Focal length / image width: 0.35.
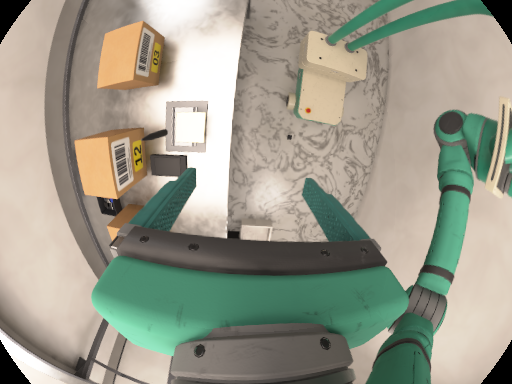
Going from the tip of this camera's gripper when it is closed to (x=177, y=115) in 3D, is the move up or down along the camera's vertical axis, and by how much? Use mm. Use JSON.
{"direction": "up", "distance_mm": 245}

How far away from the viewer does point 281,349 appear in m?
0.029

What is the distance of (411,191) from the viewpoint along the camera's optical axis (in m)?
1.047

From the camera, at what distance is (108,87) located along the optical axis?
36.8 cm

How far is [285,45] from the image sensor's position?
1095 mm

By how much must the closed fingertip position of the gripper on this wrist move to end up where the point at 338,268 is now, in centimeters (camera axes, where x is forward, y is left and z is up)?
(-14.2, -4.1, -4.5)

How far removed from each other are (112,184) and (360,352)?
7.963 feet

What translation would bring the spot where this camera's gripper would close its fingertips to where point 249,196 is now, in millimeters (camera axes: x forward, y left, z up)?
(1454, 55, -54)

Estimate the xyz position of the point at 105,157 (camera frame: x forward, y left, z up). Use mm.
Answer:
(390, 447, 102)

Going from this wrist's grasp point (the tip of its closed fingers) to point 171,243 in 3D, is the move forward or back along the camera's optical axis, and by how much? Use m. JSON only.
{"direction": "back", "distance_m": 0.139}

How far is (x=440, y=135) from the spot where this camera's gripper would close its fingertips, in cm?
47.7

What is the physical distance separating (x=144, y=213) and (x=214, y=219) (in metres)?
0.667

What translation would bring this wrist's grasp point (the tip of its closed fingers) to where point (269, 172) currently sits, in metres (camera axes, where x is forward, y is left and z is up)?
(1.362, -0.126, 0.161)

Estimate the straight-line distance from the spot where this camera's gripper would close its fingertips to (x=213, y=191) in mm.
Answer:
514

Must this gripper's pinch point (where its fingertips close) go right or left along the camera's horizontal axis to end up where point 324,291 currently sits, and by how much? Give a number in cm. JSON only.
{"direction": "right", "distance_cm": 3.1}

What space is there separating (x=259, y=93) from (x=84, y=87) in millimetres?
1209

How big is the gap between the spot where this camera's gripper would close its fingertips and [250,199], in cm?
147.1

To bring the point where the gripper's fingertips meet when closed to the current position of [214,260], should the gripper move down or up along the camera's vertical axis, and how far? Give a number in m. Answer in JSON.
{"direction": "down", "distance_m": 0.039}

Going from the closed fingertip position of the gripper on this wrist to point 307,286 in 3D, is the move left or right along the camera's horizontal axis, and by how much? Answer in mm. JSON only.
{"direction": "right", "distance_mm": 24}

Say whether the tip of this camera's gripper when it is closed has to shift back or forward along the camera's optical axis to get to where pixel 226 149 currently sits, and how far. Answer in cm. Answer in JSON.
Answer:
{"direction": "forward", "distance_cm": 41.9}
